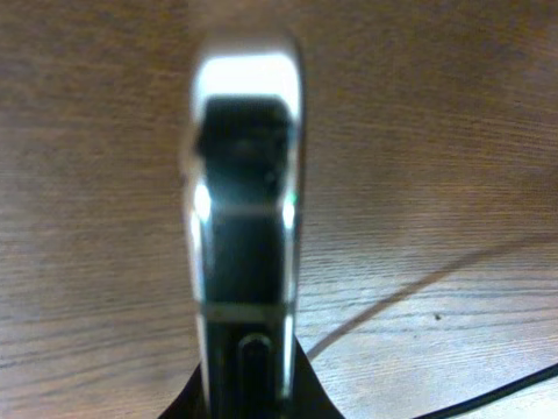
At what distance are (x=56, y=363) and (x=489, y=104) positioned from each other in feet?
0.638

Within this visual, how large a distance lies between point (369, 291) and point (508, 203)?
0.081 meters

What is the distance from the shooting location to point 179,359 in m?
0.151

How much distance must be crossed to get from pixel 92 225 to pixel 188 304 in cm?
4.7

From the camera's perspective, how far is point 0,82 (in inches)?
3.70

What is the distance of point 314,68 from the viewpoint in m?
0.124

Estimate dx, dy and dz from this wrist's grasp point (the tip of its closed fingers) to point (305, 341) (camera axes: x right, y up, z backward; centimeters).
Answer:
(1.7, -2.6, -7.7)

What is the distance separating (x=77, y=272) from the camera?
12.1 centimetres

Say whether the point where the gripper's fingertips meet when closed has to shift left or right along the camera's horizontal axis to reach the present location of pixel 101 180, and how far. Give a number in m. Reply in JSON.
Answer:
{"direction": "left", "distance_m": 0.049}

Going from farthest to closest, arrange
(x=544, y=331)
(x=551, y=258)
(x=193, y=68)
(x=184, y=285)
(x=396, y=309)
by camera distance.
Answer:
(x=544, y=331) → (x=551, y=258) → (x=396, y=309) → (x=184, y=285) → (x=193, y=68)

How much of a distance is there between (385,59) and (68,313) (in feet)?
0.458

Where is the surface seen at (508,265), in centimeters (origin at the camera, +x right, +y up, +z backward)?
(12.2, -3.0, -20.5)

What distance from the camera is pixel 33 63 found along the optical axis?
9.5cm

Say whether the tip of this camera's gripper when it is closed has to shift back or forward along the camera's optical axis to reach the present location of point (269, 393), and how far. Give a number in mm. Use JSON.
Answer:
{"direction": "back", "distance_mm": 34}

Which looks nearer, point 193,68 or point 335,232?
point 193,68

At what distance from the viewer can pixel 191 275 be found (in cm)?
13.7

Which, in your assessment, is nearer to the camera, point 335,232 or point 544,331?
point 335,232

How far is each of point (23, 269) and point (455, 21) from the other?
16.7 centimetres

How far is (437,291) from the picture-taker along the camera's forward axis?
192mm

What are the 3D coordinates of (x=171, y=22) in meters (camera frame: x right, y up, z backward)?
(-0.030, 0.052, -0.103)

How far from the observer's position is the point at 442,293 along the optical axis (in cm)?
19.4

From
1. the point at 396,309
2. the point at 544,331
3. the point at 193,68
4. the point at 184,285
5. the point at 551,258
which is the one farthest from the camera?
the point at 544,331

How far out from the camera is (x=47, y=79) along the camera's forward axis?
0.320ft

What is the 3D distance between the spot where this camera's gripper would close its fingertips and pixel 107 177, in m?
0.067

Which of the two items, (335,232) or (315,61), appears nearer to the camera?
(315,61)

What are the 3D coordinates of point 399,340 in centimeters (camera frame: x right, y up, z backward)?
(6.2, -6.7, -19.6)

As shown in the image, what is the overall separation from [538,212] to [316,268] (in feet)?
0.410
